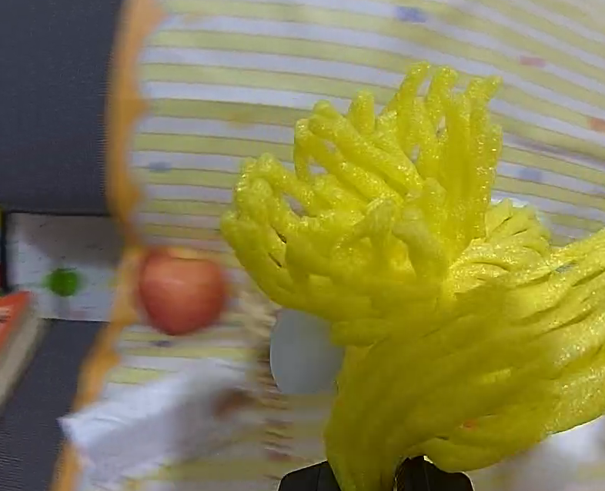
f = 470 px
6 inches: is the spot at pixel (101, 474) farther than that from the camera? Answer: Yep
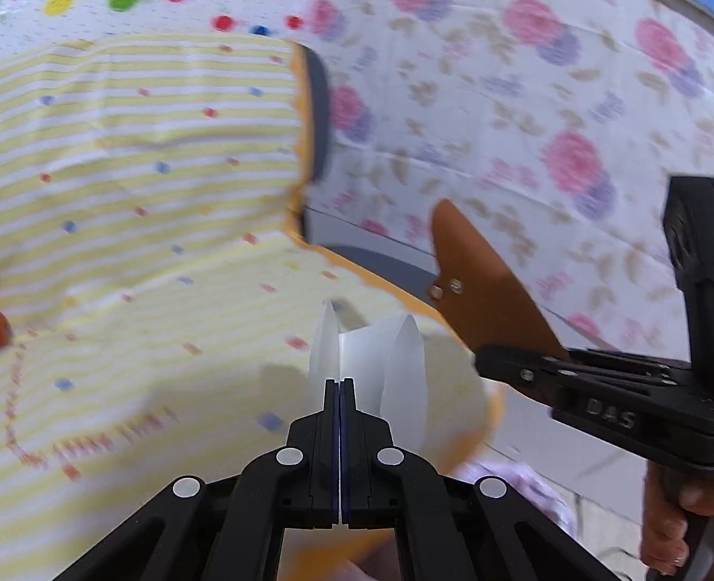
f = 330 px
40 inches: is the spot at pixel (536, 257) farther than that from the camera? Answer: Nope
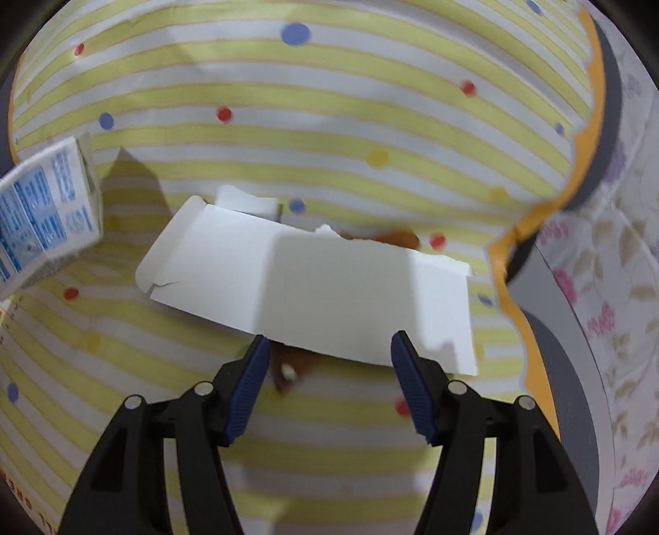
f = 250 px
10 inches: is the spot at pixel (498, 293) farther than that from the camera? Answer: Nope
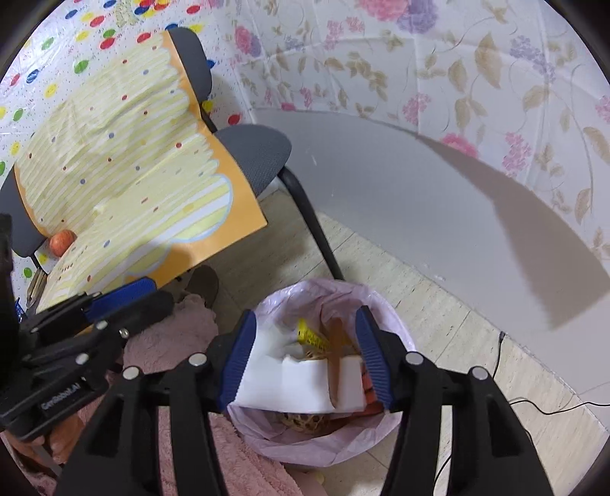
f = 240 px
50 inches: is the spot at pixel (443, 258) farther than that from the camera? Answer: Nope
